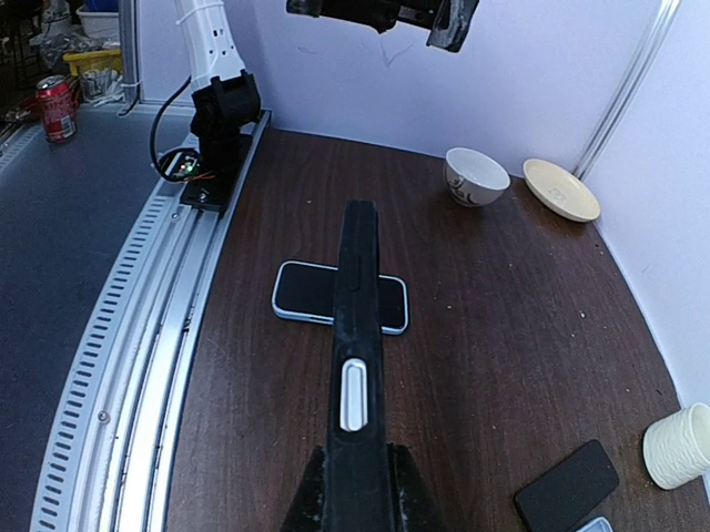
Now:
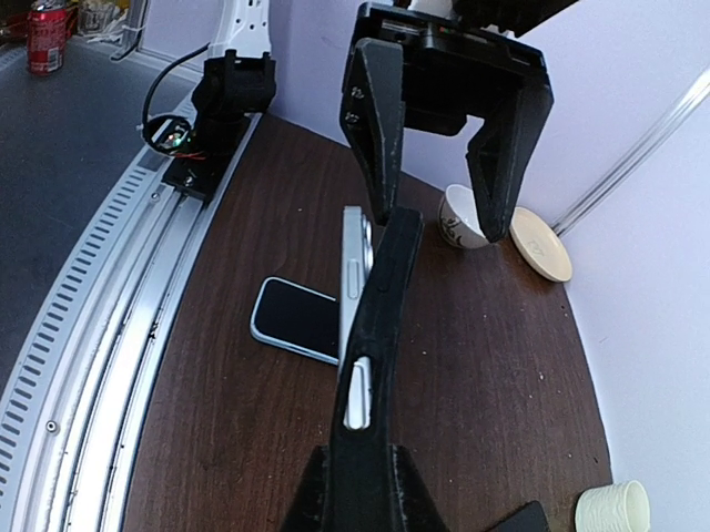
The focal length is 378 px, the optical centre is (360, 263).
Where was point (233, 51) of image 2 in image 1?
[217, 78]
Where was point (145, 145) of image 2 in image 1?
[161, 178]
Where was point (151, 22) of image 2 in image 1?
[146, 76]
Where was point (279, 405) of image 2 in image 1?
[307, 371]
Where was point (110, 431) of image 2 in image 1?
[154, 415]
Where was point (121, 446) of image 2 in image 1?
[165, 426]
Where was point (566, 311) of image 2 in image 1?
[601, 249]
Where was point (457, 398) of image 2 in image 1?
[490, 345]
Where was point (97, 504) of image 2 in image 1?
[146, 481]
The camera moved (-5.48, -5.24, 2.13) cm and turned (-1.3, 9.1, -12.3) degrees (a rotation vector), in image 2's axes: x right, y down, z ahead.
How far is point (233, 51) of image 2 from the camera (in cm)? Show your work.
Match in image 1: (217, 78)
Lens distortion: too large to triangulate
Depth by eye ≈ 35.2 cm
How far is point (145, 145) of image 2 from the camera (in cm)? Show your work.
Match in image 1: (161, 178)
Lens distortion: too large to triangulate
Depth by eye ≈ 42.4 cm
